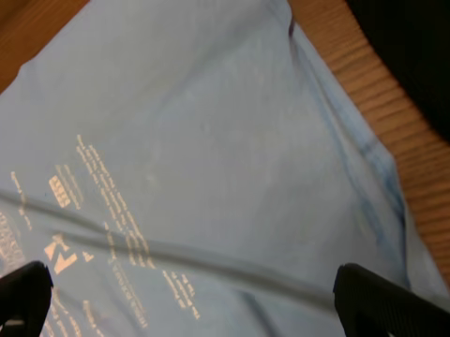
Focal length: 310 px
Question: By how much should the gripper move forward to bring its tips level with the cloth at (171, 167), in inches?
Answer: 8.5 in

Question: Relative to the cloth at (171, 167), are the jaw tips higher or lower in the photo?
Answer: lower

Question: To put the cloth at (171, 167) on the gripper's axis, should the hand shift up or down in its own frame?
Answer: down

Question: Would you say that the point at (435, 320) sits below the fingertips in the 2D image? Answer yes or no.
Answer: yes

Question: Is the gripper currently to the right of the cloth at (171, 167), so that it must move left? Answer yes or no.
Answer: yes

